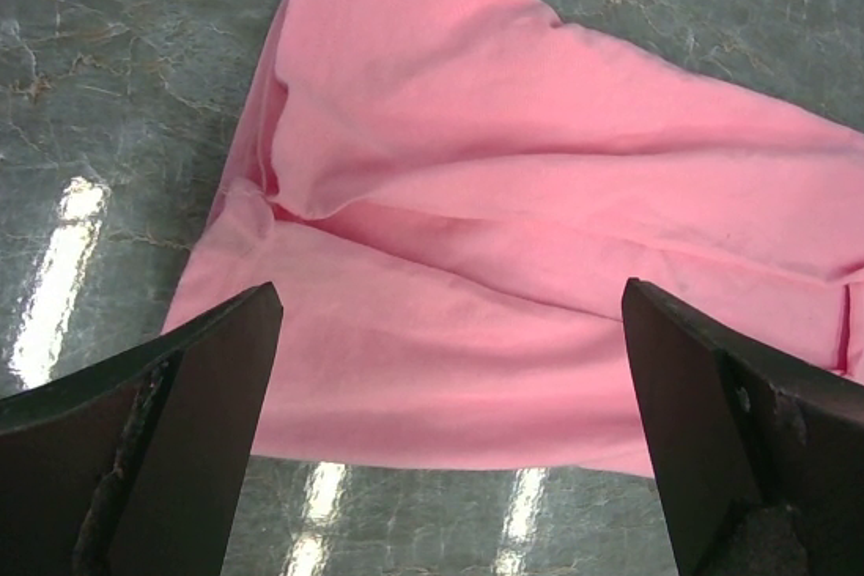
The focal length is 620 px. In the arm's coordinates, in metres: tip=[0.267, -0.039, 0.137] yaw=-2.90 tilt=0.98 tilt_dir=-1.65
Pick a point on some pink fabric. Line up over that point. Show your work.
Pink fabric: pixel (458, 164)
Where the gripper would land: (340, 274)
Error right in the picture ≈ 0.051 m
Error up in the picture ≈ 0.046 m
Picture right, in the arm's axes = (cos(yaw), sin(yaw)) = (cos(-2.90), sin(-2.90)) = (-0.971, -0.239)
Picture up, in the arm's axes = (-sin(yaw), cos(yaw)) = (0.239, -0.971)
Move = error right * picture right + error up * picture up = 0.051 * (-0.971, -0.239) + 0.046 * (0.239, -0.971) = (-0.039, -0.057) m
Target = tip + move = (0.267, -0.039) + (-0.039, -0.057) = (0.228, -0.096) m
Distance to move = sqrt((-0.039)^2 + (-0.057)^2) = 0.069 m
Lined up before moving (within 0.02 m)? 0.069 >= 0.02, so no
